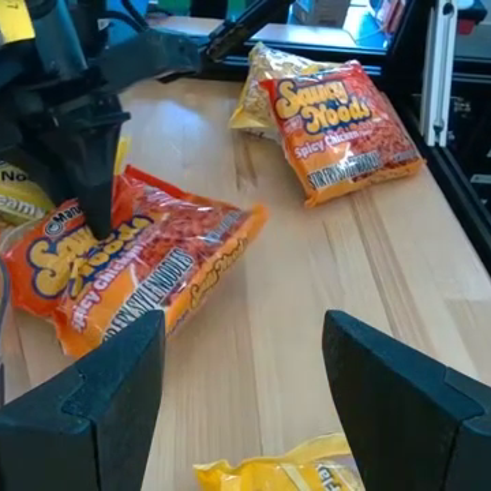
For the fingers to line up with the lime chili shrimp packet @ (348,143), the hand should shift 110 mm right.
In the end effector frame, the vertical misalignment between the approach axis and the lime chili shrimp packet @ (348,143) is 14 mm up.
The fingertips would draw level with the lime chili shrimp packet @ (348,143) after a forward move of 276 mm.
